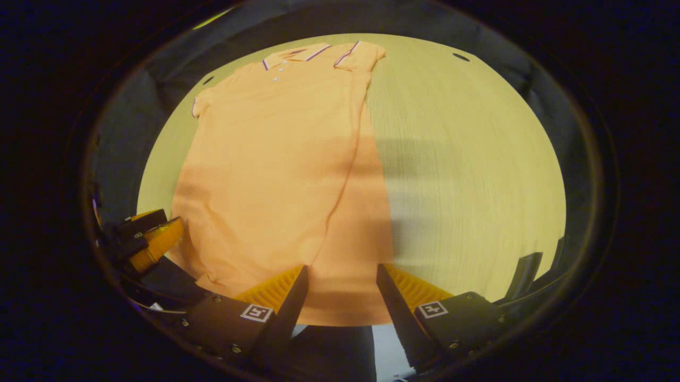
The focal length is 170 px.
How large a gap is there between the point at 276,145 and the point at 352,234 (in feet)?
0.505

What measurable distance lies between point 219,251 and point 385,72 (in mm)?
408

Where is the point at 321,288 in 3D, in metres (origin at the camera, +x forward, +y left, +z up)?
(0.153, 0.020, -0.110)

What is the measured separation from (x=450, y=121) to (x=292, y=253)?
26.8 cm

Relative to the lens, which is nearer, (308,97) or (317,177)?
(317,177)

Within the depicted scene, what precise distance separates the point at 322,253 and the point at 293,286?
2.14 inches

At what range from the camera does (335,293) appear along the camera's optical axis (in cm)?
15.0

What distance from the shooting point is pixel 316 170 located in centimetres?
18.3

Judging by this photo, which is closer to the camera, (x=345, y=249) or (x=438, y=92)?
(x=345, y=249)

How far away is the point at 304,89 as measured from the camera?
22.0 centimetres

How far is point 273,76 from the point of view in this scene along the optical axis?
251 mm

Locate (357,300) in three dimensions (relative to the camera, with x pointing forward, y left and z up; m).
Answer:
(0.145, -0.017, -0.122)

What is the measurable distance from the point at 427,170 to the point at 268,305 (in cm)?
19.6

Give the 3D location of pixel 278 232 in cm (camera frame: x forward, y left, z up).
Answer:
(17.5, 6.8, -4.6)

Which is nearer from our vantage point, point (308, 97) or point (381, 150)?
point (381, 150)

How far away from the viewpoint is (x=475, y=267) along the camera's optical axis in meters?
0.130

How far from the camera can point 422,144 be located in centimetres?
17.1

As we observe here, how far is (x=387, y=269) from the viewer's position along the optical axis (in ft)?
0.450

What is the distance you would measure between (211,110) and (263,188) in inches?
11.70

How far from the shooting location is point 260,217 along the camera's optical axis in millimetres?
182

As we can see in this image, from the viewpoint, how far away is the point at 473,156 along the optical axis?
0.516ft
